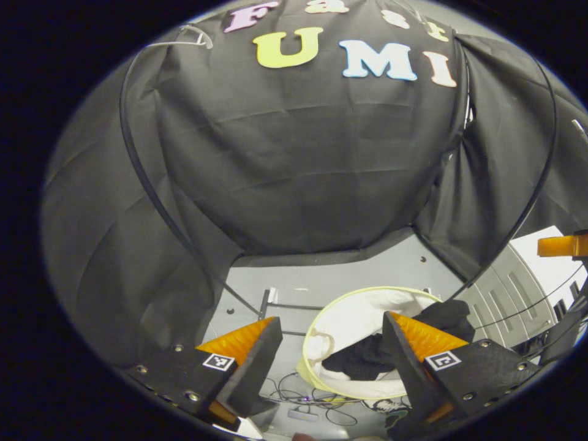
Is the distance from the camera to the surface at (236, 131) smaller than the distance from the camera to the surface at (230, 203)? Format: JSON
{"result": true}
Is the distance from the camera to the surface at (412, 261) smaller than the distance from the camera to the surface at (437, 280)? Format: JSON
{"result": false}
Is the distance from the camera to the surface at (290, 261) smaller than the distance from the camera to the surface at (354, 163)? Format: JSON
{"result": false}
